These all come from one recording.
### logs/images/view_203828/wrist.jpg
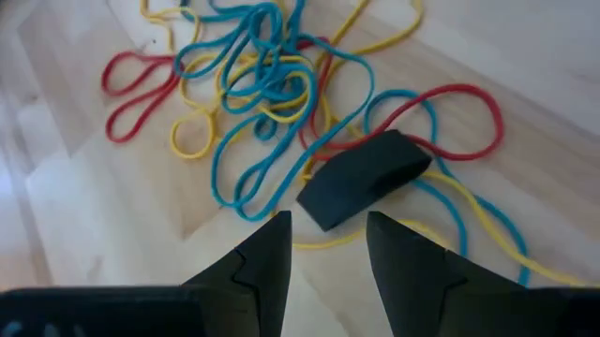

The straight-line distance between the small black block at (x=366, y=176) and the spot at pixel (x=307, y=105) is 5 centimeters.
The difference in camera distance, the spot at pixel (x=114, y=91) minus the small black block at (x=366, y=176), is 11 centimeters.
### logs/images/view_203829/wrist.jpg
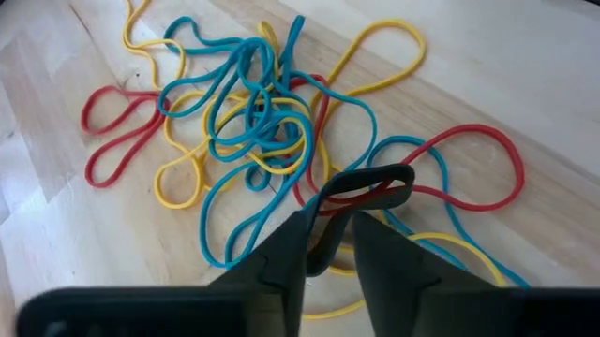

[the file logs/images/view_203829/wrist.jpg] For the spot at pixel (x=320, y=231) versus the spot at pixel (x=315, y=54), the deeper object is the spot at pixel (x=315, y=54).
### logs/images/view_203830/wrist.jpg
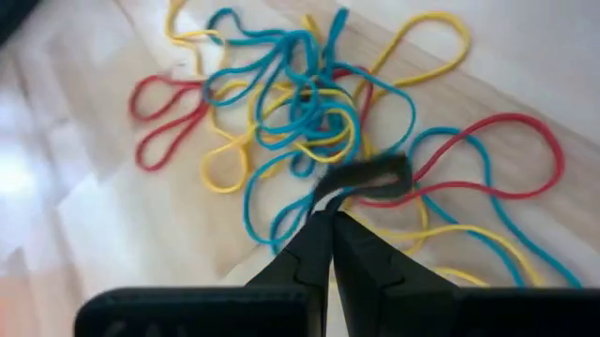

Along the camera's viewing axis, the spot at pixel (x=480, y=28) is 14 centimeters out.
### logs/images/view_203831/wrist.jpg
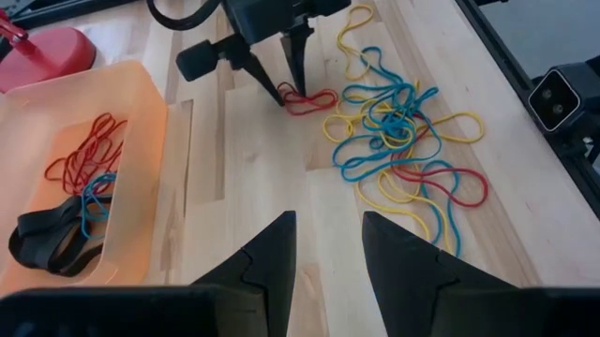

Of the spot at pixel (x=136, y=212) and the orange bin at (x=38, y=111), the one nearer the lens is the spot at pixel (x=136, y=212).
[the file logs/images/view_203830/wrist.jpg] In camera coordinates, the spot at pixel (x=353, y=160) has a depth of 14 centimeters.
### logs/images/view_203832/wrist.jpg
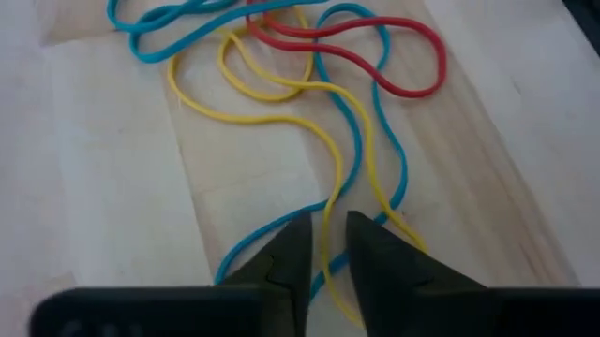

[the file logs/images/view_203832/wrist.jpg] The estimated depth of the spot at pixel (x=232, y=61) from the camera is 12 centimeters.
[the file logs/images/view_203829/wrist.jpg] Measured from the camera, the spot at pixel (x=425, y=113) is 13 centimeters away.
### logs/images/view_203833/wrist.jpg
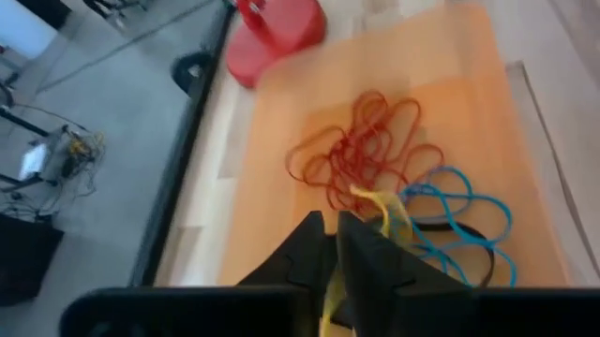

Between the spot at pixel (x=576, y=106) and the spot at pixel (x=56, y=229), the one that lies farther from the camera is the spot at pixel (x=56, y=229).
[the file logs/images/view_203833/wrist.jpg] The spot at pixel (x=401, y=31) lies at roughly 24 centimeters from the camera.
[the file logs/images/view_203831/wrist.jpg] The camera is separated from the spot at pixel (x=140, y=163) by 31 centimeters.
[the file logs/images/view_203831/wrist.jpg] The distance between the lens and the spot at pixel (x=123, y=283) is 26 centimeters.
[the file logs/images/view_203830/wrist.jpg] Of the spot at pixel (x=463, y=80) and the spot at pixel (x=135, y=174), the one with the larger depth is the spot at pixel (x=135, y=174).
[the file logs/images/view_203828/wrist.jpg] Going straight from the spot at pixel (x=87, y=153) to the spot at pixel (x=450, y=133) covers 23 centimeters.
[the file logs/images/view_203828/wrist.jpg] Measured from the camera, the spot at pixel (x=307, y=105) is 14 centimeters away.
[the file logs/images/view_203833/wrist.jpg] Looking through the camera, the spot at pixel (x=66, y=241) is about 208 centimeters away.
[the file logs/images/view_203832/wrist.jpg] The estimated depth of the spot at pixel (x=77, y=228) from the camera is 10 centimeters.
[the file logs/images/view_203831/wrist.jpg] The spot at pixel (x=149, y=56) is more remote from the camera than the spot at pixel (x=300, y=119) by 11 centimeters.
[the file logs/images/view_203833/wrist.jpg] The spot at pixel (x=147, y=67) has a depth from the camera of 279 centimeters.
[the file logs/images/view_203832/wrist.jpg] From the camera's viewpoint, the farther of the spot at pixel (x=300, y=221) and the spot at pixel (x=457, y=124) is the spot at pixel (x=457, y=124).
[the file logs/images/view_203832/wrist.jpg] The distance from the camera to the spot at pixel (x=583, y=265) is 11 centimeters.
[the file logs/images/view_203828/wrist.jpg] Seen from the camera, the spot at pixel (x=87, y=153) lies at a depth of 21 centimeters.
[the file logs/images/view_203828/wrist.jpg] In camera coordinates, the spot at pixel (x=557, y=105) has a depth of 12 centimeters.
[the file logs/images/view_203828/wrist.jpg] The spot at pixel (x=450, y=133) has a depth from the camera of 13 centimeters.
